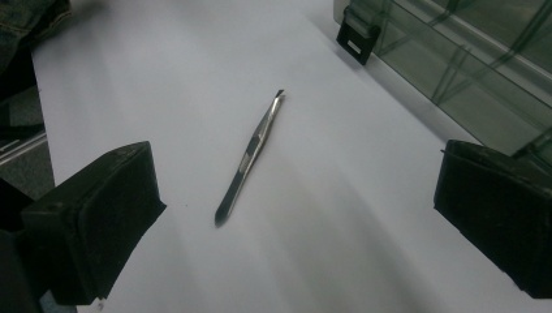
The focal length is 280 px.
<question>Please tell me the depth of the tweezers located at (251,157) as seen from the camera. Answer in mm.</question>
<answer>I'd estimate 161 mm.</answer>
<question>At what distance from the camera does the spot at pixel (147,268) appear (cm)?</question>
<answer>It's roughly 14.2 cm from the lens.</answer>
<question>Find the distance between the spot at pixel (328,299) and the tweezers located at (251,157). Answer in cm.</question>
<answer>I'd say 8.1 cm.</answer>
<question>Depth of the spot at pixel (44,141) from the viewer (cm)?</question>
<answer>I'd say 20.4 cm.</answer>
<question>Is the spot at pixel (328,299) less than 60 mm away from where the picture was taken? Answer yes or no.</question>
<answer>No</answer>
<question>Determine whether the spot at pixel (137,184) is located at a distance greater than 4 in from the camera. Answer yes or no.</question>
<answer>No</answer>
